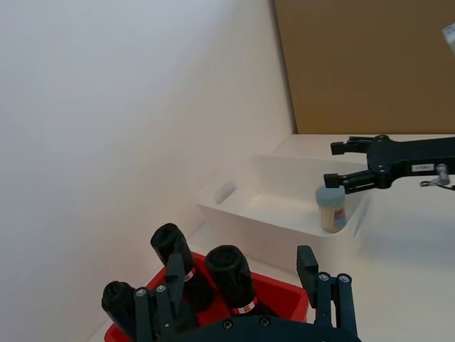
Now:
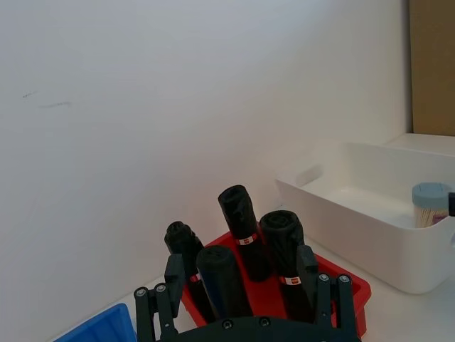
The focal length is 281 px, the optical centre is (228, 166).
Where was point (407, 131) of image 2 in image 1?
[293, 132]
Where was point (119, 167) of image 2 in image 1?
[17, 231]
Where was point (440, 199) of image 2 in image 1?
[339, 197]
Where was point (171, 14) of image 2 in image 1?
[56, 43]
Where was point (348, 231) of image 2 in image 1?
[275, 243]
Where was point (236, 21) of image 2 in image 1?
[132, 47]
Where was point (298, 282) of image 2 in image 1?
[251, 308]
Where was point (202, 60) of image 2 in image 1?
[101, 92]
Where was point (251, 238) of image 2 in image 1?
[190, 273]
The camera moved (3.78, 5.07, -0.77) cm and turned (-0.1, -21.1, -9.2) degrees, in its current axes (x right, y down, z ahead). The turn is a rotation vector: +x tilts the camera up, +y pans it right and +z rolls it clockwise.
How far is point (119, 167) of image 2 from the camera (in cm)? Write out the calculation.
Match in image 1: (17, 231)
Lens distortion: small
With the camera's turn undone = (17, 231) rotated by (0.1, 21.1, 9.2) degrees = (142, 198)
Disparity in y = 198 - 167 = 31 px
Pixels from centre = 198 - 166 = 32 px
Depth = (focal length * move down - pixels from centre * move ahead) / disparity = (281 * 5.07 - 32 * (-0.77)) / 31 = (1424.67 - (-24.64)) / 31 = 1449.31 / 31 = 46.8 cm
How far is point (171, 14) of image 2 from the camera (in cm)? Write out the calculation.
Match in image 1: (56, 43)
Lens distortion: small
With the camera's turn undone = (56, 43) rotated by (0.1, 21.1, 9.2) degrees = (194, 43)
Disparity in y = 43 - 14 = 29 px
Pixels from centre = 43 - 166 = -123 px
Depth = (focal length * move down - pixels from centre * move ahead) / disparity = (281 * 5.07 - (-123) * (-0.77)) / 29 = (1424.67 - 94.71) / 29 = 1329.96 / 29 = 45.9 cm
